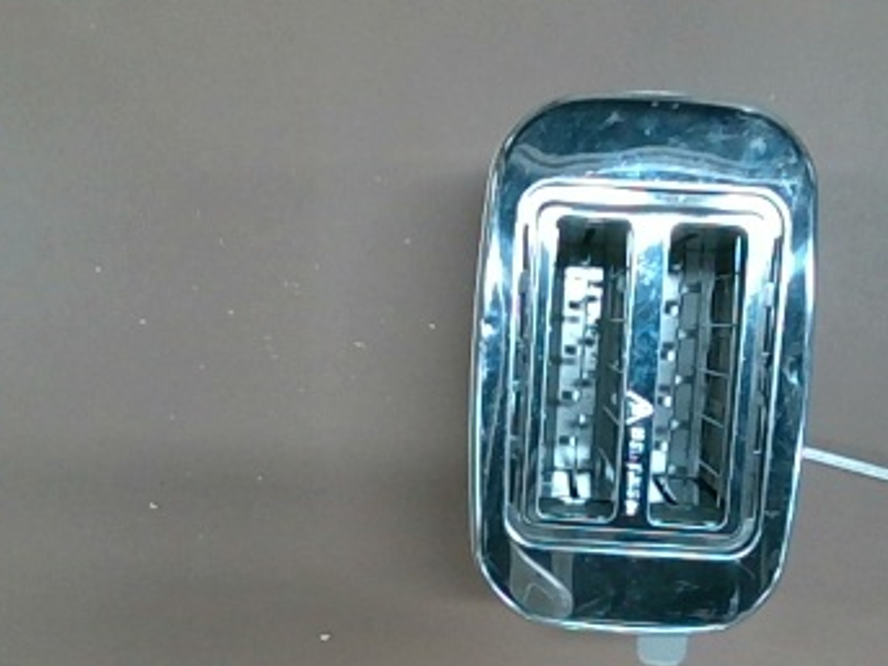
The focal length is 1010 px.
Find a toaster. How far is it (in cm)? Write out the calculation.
Pixel: (648, 395)
Endpoints: (626, 631), (657, 96)
Size in pixels = √((657 − 626)² + (631 − 96)²) = 536 px
True size ≈ 24.4 cm
Distance = focal length × true size / size in pixels = 1010 × 24.4 / 536 = 46.0 cm
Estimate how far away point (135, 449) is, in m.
0.656
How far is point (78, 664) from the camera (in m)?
0.678
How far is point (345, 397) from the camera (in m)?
0.645
